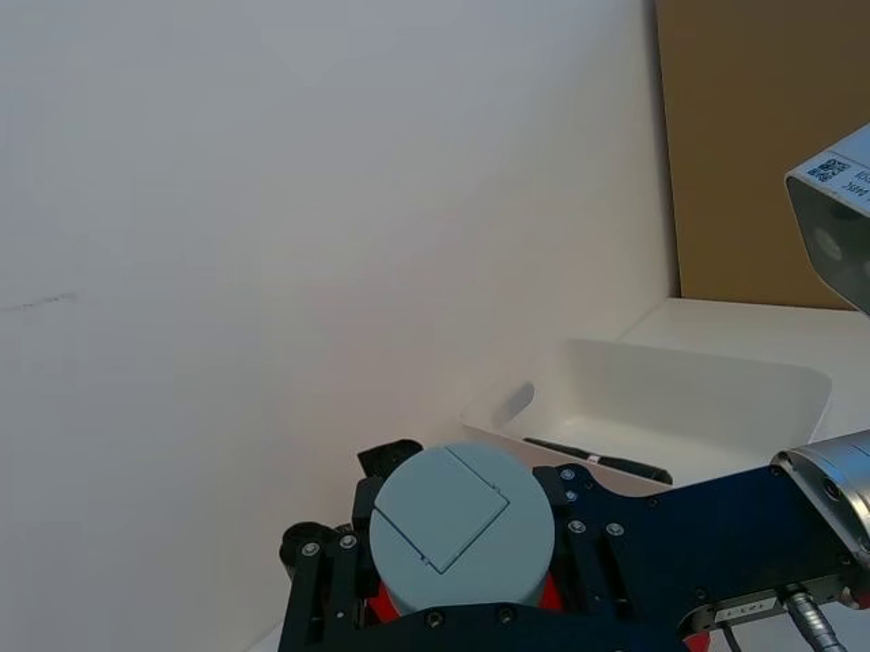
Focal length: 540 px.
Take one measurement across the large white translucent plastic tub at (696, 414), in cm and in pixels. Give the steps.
True size ≈ 31.8 cm
Edges: (484, 393), (816, 435)
Size in the image = √((816 − 484)² + (435 − 393)²) = 335 px
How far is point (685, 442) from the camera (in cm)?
59.0
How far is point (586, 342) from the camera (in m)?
0.633
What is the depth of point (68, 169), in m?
0.362
